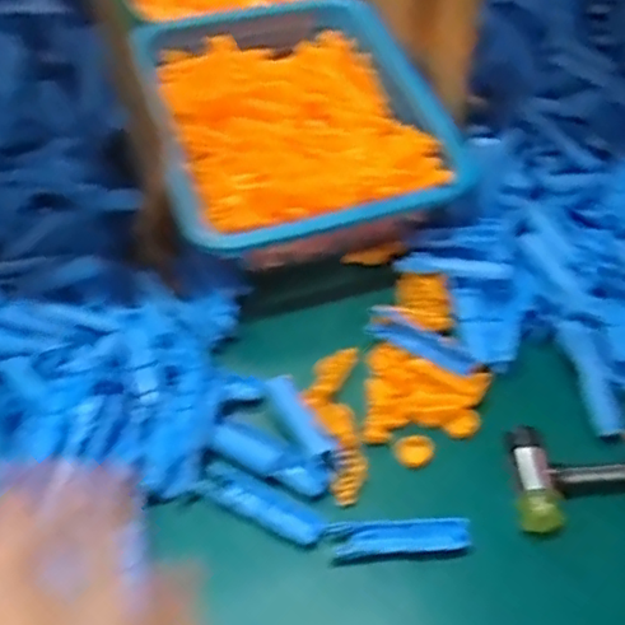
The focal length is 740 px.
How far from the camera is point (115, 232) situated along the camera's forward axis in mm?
535

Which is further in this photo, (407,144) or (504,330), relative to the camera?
(407,144)

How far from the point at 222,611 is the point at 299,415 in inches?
4.93

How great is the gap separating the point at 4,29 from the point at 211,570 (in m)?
0.402

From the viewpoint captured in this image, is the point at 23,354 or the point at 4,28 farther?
the point at 4,28

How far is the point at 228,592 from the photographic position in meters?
0.406

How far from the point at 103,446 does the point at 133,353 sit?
0.218 feet

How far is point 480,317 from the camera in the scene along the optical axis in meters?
0.519

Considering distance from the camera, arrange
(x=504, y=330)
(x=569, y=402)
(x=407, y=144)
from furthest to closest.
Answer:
(x=407, y=144) → (x=504, y=330) → (x=569, y=402)

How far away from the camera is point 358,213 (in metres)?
0.515

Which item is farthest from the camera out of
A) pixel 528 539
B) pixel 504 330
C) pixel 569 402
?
pixel 504 330

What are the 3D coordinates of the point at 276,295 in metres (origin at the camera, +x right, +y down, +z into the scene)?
(-0.028, -0.013, 0.597)

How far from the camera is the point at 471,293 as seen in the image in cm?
52.3

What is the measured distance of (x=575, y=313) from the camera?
0.491 meters

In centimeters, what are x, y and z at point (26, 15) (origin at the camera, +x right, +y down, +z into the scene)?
(-20.3, -21.0, 55.0)

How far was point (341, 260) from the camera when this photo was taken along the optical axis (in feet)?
1.868

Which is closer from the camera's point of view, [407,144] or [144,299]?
[144,299]

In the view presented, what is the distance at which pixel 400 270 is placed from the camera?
1.788ft

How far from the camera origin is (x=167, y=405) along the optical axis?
469 mm

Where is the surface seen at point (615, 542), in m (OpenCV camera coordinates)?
(0.172, 0.131, 0.408)

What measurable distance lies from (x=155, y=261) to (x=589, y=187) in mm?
339

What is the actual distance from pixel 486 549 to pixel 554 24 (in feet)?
1.534

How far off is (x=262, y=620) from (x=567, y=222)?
1.148 ft
